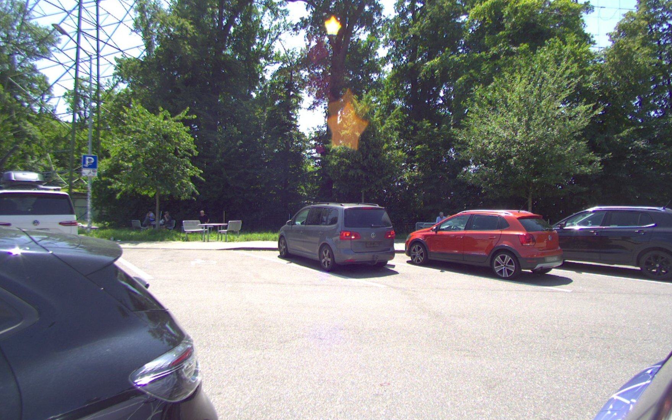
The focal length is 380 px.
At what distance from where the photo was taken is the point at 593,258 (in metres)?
9.70

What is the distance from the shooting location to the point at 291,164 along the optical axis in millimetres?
27858

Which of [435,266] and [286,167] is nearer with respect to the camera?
[435,266]

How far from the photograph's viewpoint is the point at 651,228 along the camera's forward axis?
893 centimetres

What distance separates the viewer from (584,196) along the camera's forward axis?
20.6 metres

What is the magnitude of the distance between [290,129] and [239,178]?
513 centimetres

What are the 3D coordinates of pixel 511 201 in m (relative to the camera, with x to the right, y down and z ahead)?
(10.41, -0.47, 23.06)

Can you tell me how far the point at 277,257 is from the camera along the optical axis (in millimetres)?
11170

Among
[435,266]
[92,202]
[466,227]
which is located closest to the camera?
[466,227]

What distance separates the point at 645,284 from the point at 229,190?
23.3m

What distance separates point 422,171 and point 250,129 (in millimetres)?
13592

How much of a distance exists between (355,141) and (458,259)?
10.1 meters

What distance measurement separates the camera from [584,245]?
9.85m

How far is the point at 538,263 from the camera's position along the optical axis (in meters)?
8.10

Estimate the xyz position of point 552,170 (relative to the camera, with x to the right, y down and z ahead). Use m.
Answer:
(9.18, -1.60, 16.57)

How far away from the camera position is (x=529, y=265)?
8123 mm

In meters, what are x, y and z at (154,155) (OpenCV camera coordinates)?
(-8.77, -2.55, 17.98)

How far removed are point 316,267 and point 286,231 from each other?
2.07 meters

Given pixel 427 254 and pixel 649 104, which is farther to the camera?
pixel 649 104

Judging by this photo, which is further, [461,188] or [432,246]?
[461,188]

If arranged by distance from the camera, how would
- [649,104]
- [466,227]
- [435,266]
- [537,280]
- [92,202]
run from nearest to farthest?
[537,280], [466,227], [435,266], [649,104], [92,202]

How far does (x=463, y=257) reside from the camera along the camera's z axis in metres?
9.31

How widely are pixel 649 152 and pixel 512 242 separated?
55.1 feet
